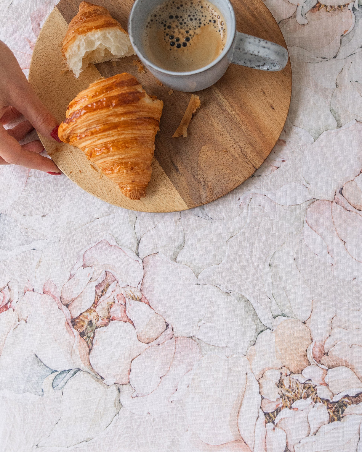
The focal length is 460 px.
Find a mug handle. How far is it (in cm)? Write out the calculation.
Location: (258, 53)
Edges: (233, 46), (287, 61)
Apparent size = √((287 − 233)² + (61 − 46)²) = 56 px
Actual size ≈ 4.3 cm
Distance from the camera = focal length × actual size ÷ apparent size = 460 × 4.3 ÷ 56 = 35.3 cm
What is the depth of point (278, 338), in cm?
40.9
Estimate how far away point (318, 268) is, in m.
0.413
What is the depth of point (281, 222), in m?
0.417
